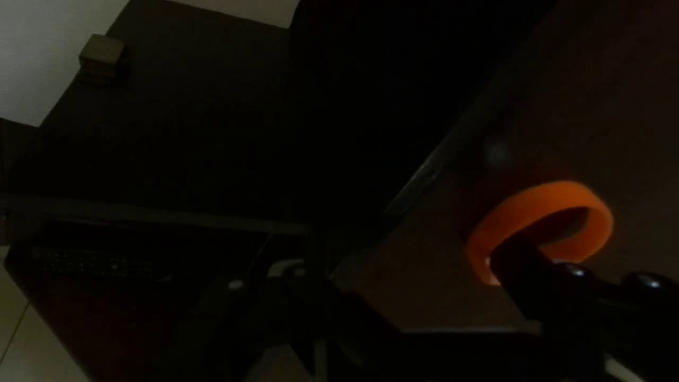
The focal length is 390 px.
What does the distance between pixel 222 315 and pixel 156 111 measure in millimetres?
147

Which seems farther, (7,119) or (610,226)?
(7,119)

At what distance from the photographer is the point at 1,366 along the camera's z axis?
2.367 feet

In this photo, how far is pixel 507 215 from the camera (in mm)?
145

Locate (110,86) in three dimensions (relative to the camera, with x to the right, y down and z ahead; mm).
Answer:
(-126, -58, 211)

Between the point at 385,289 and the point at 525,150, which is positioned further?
the point at 385,289

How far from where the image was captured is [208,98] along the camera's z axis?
0.749 feet

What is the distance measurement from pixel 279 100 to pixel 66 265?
415 mm

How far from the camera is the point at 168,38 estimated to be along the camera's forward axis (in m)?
0.266

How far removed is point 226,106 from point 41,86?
245mm

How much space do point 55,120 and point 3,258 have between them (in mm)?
462

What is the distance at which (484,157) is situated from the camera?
129mm

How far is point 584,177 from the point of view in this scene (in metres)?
0.144

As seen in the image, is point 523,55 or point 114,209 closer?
point 523,55

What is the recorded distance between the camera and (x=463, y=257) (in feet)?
0.547

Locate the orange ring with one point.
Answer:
[530,204]

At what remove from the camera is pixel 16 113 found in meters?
0.369

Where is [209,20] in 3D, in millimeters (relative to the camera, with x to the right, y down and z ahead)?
(-104, -135, 307)
